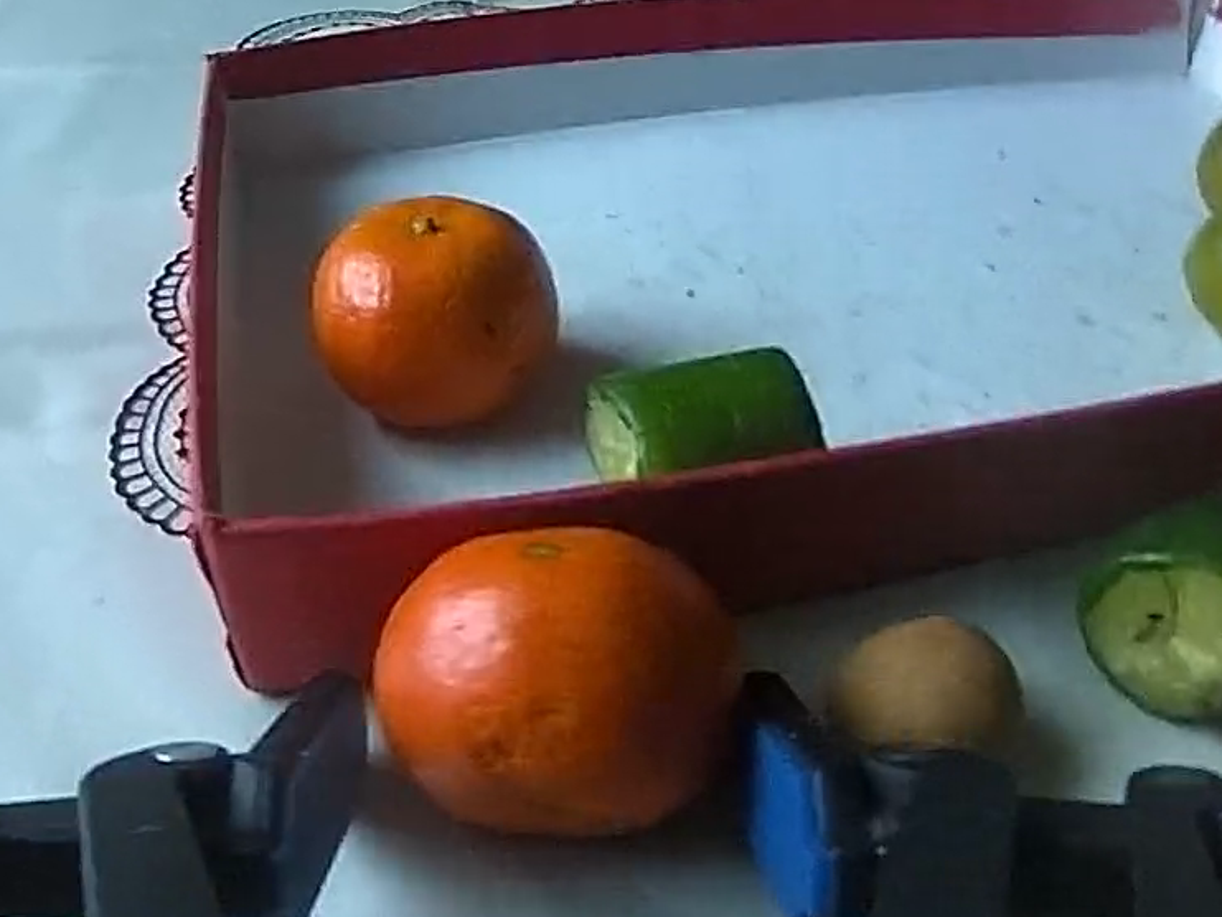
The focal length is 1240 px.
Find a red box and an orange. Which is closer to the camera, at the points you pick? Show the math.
Red box: pixel (663, 79), depth ≈ 33.2 cm
Orange: pixel (553, 675), depth ≈ 13.5 cm
Compare the depths: 13.5 < 33.2
Closer: orange
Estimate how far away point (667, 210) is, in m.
0.292
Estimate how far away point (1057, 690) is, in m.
0.173
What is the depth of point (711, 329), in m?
0.251
